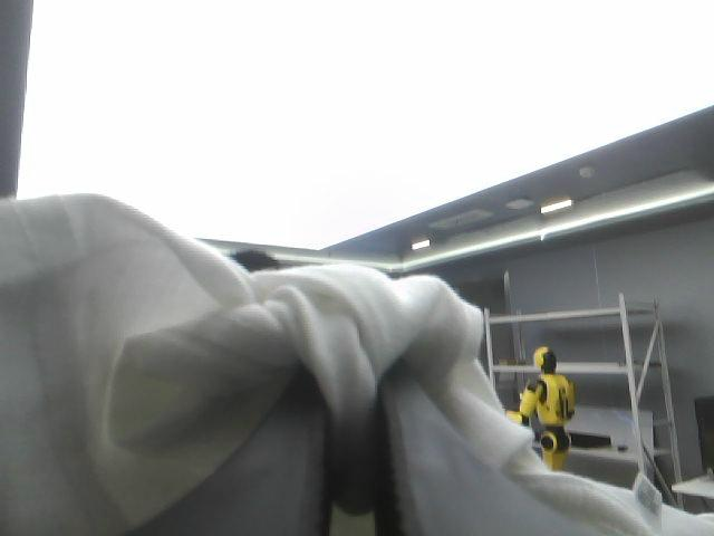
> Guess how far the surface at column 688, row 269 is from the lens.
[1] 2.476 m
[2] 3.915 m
[2]
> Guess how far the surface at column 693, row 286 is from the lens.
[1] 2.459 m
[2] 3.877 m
[2]
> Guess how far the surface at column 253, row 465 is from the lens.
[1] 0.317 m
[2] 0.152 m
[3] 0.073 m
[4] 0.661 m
[3]
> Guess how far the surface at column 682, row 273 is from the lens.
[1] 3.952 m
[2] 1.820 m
[1]
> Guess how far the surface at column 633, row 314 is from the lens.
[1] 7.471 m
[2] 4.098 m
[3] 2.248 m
[2]
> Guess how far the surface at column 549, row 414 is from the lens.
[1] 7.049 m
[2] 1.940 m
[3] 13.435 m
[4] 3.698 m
[4]
